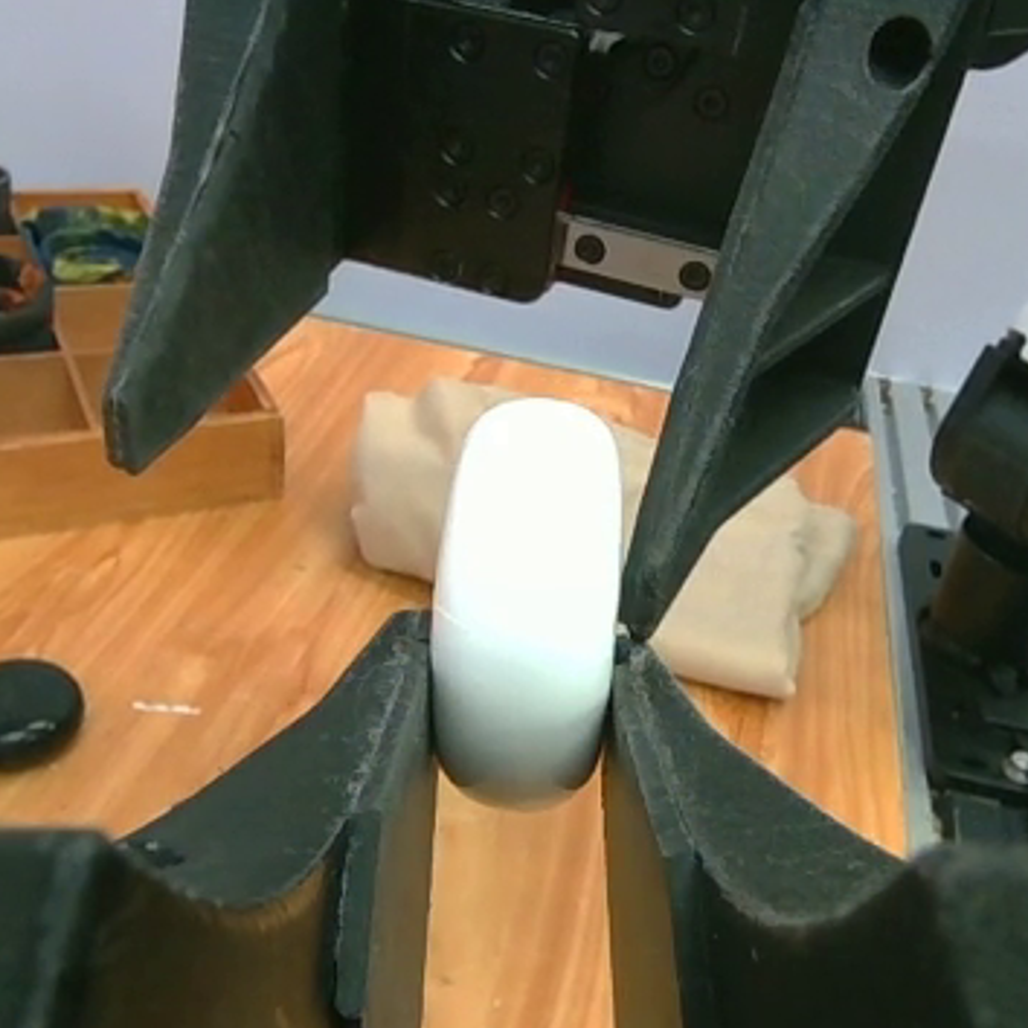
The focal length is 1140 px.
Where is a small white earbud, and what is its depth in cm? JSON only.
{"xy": [524, 599], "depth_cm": 11.6}
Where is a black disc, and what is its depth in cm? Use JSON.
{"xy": [15, 712], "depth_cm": 41.0}
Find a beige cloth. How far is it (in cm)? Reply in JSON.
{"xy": [771, 567], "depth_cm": 53.6}
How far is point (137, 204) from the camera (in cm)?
79.2
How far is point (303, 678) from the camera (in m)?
0.474
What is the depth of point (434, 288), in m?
0.840
